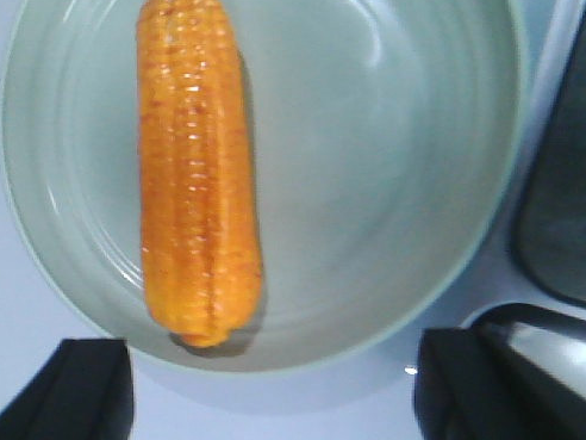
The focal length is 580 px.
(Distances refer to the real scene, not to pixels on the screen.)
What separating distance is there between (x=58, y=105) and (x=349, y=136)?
125 mm

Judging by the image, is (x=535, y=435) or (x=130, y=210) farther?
(x=130, y=210)

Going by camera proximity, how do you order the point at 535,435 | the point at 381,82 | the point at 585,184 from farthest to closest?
1. the point at 381,82
2. the point at 585,184
3. the point at 535,435

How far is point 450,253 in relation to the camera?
0.194 m

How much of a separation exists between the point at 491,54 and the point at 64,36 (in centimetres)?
16.9

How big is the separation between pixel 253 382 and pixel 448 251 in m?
0.097

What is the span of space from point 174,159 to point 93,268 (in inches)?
2.67

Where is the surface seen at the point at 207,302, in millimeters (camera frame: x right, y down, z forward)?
(-29, 28, 200)

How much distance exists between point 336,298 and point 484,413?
0.123 m

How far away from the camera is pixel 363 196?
22.1 cm

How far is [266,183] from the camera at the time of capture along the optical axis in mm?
231

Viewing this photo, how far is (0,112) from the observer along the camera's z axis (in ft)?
0.758

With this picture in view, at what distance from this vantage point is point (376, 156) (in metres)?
0.220

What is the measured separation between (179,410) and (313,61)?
0.153 m

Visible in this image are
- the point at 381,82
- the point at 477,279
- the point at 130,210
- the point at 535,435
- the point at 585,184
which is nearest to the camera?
the point at 535,435

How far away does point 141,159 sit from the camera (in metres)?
0.204

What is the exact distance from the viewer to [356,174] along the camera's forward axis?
22.2 centimetres

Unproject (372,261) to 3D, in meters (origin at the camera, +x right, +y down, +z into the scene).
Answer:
(0.029, 0.015, 0.216)

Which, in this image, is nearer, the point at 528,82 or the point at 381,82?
the point at 528,82

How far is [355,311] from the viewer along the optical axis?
20.9 centimetres

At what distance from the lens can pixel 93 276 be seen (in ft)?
0.765

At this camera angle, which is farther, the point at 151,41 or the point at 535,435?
the point at 151,41

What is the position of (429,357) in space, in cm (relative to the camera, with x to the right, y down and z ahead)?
(2.5, 2.6, 11.2)
